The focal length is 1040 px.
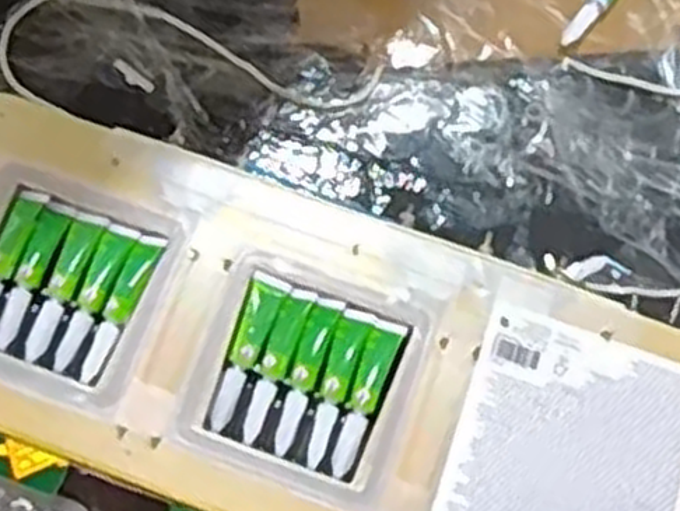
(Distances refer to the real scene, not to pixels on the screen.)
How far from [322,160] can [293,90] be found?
4.6 cm

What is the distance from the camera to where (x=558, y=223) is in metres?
0.594

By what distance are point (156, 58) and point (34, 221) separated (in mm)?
133

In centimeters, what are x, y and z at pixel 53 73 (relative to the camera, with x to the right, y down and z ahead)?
(-16.9, -10.7, 60.1)

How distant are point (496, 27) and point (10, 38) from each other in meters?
0.289

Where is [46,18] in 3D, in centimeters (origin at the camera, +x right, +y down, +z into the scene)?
(-17.6, -14.2, 60.9)

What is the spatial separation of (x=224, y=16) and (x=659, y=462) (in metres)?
0.346

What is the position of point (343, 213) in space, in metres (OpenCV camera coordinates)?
(0.002, -0.022, 0.549)

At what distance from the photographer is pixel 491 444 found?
517 mm

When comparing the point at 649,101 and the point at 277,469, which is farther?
the point at 649,101

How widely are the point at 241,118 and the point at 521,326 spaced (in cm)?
19.9

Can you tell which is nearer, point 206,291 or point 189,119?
point 206,291

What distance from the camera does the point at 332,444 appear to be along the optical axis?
1.701ft

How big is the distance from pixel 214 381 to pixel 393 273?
0.353ft

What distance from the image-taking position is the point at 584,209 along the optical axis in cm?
59.5

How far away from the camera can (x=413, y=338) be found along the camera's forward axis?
1.752 feet

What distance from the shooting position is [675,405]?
0.526 m

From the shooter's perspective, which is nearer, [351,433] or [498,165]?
[351,433]

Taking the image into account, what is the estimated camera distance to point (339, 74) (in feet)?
1.992

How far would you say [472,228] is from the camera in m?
0.594

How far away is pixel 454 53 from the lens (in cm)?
61.3
